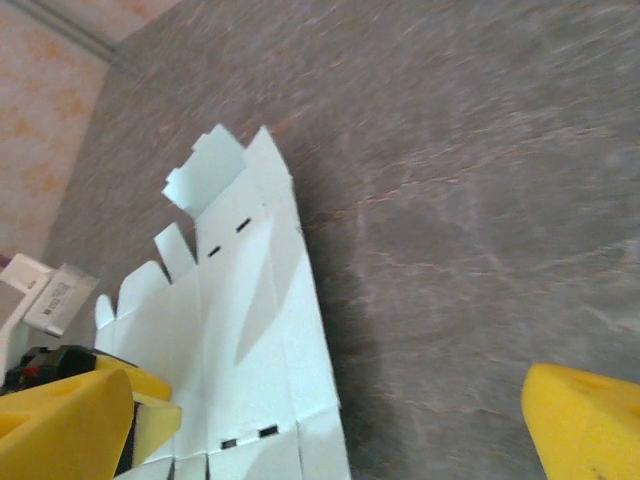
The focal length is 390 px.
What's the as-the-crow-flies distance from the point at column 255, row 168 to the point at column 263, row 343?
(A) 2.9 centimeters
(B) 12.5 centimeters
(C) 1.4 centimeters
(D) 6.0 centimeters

B

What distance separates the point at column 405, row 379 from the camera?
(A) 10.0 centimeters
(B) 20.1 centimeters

B

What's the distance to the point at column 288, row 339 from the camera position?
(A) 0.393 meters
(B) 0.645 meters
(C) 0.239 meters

C

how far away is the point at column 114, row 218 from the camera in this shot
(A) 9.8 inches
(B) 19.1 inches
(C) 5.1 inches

B

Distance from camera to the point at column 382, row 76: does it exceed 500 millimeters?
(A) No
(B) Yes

A

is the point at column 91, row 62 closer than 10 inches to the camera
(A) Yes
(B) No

B

